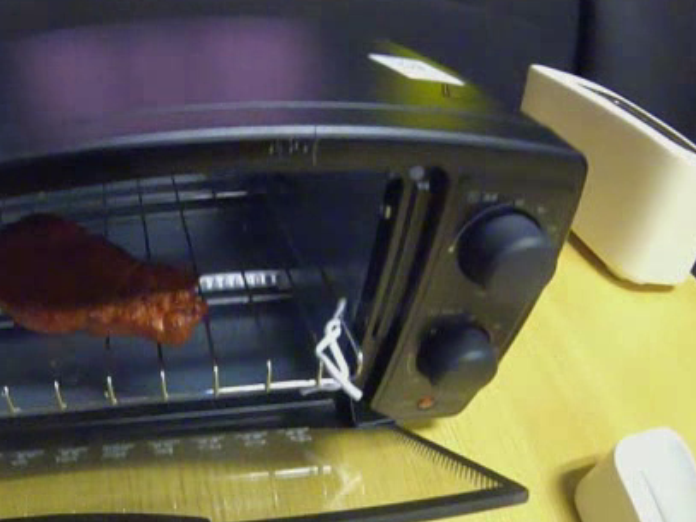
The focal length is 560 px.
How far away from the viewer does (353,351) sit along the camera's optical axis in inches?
9.59

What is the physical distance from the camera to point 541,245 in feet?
0.656

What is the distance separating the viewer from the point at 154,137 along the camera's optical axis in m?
0.145

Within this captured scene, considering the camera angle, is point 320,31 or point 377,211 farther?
point 320,31

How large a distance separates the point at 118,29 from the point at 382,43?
139 millimetres

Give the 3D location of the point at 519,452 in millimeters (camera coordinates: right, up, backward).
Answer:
(108, -113, -303)

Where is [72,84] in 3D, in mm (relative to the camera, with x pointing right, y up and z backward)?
(-90, 81, -183)

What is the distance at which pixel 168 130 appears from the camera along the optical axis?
148 millimetres

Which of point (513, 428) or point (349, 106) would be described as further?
point (513, 428)

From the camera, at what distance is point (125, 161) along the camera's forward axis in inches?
5.61

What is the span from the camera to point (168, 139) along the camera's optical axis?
14.6cm

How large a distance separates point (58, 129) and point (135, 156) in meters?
0.028

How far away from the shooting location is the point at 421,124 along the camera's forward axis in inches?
7.09

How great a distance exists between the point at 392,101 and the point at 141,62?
100mm

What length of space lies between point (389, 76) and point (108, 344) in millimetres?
212

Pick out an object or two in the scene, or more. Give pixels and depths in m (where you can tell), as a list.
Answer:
- white toaster [628, 173]
- black toaster oven [178, 151]: 0.147 m

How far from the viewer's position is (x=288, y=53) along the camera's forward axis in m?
0.238

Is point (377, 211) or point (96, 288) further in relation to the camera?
point (96, 288)
